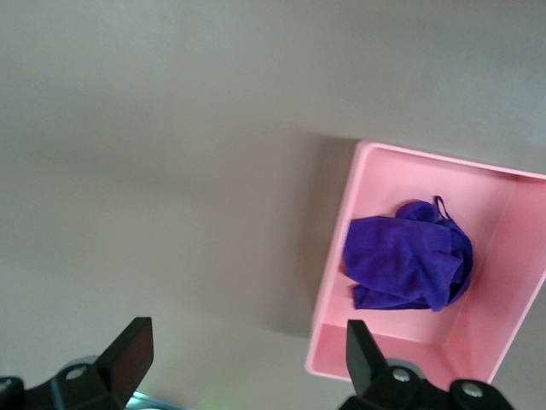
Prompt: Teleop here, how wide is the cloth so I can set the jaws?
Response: 7.0 inches

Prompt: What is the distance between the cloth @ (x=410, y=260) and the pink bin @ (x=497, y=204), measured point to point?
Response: 5.7 inches

